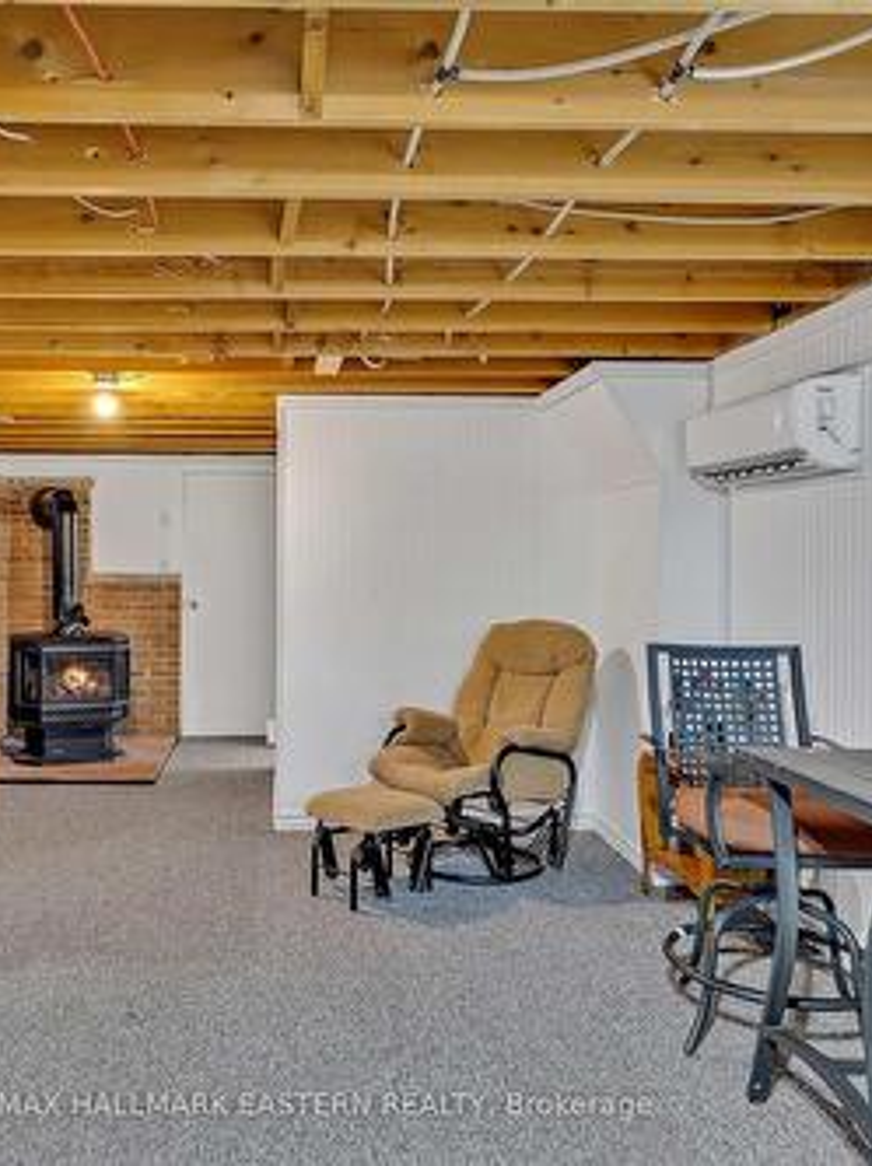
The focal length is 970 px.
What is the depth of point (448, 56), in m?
1.89
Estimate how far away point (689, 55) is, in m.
1.87
